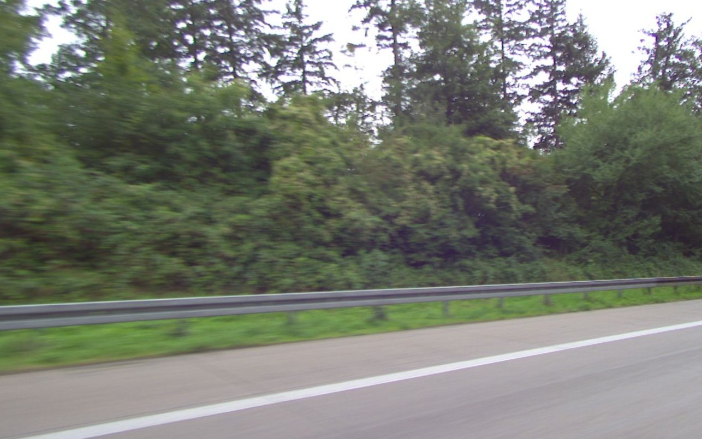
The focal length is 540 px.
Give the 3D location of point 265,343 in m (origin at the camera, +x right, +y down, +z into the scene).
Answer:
(-1.37, 1.94, 8.84)

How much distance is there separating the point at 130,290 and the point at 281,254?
12.6ft

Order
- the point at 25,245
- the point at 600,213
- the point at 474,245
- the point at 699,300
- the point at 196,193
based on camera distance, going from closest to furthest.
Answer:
the point at 25,245 → the point at 196,193 → the point at 699,300 → the point at 474,245 → the point at 600,213

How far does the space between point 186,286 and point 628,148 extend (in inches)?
727

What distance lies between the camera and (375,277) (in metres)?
14.9

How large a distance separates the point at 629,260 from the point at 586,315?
545 inches

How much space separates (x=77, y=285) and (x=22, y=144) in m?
4.66

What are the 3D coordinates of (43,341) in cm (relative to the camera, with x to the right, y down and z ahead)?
(-442, 171, 818)

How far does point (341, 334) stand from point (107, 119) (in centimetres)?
1034

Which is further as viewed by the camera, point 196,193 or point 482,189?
point 482,189

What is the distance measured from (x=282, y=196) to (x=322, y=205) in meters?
1.34

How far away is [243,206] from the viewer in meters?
14.8

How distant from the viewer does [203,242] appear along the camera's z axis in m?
13.8

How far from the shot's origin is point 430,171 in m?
17.6

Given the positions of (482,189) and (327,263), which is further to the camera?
(482,189)

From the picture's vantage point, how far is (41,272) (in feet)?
37.9

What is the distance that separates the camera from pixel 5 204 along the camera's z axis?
11.7 metres

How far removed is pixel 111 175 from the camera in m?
15.0

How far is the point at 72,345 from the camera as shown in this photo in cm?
821

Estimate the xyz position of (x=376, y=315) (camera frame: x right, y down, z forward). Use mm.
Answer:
(546, 1897, 11063)

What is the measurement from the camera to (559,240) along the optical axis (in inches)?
1039

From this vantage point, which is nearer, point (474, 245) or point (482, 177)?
point (482, 177)

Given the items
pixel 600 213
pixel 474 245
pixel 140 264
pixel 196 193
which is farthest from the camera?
pixel 600 213
